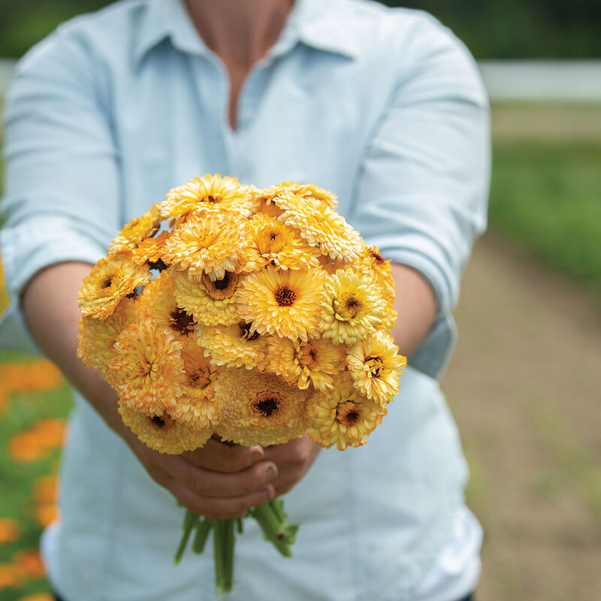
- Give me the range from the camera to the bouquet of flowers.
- roughly 31.8 inches
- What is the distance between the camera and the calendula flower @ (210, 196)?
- roughly 34.0 inches
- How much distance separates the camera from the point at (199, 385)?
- roughly 32.0 inches
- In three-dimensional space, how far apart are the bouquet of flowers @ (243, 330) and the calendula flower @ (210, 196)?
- roughly 4.5 inches
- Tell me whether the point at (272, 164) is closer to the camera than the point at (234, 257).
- no
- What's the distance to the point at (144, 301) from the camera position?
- roughly 32.4 inches
